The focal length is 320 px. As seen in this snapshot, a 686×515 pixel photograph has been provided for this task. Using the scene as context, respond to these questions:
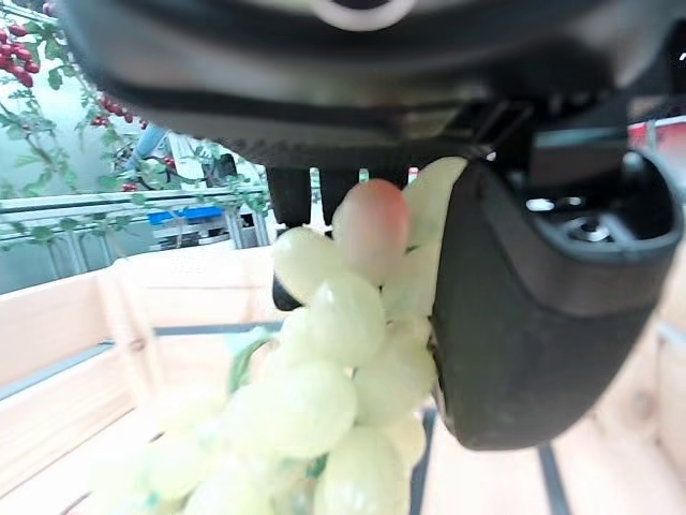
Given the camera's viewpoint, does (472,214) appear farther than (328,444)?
No

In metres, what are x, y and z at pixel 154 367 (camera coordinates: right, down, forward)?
(-0.181, 0.086, 0.287)

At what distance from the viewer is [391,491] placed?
0.079 meters

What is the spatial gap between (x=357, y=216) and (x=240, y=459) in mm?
72

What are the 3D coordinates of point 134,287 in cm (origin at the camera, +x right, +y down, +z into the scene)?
(-19.6, 1.5, 28.3)

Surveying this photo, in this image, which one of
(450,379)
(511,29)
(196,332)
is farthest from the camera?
(196,332)

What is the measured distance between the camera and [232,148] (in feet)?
0.216

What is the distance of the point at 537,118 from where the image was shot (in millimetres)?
51

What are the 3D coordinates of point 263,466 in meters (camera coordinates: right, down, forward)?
(-0.026, 0.052, 0.086)

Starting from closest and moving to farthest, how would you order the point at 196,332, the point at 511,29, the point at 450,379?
the point at 511,29, the point at 450,379, the point at 196,332

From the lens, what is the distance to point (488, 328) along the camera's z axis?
0.062m

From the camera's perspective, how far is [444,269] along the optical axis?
7.1cm

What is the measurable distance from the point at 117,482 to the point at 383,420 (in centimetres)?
11.7

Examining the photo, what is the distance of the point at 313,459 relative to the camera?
8.4cm

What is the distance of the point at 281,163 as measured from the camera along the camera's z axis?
75 millimetres

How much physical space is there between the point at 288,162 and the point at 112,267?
283 mm

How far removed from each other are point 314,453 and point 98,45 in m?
0.087

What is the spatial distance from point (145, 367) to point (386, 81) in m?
0.322

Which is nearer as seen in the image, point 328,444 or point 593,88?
point 593,88

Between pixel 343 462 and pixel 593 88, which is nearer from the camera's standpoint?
pixel 593 88

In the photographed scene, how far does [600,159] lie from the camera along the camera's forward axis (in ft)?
0.169

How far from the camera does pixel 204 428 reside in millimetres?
121

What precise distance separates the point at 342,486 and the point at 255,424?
0.026 m
